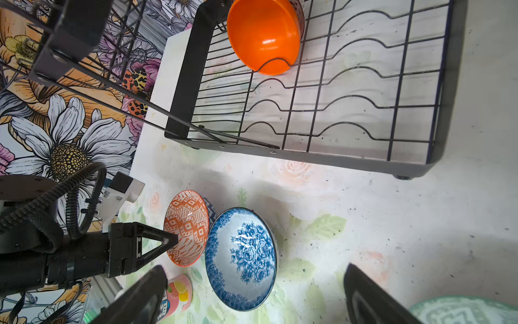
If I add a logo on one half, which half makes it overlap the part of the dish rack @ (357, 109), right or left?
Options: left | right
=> right
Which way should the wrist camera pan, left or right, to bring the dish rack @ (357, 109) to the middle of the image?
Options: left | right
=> right
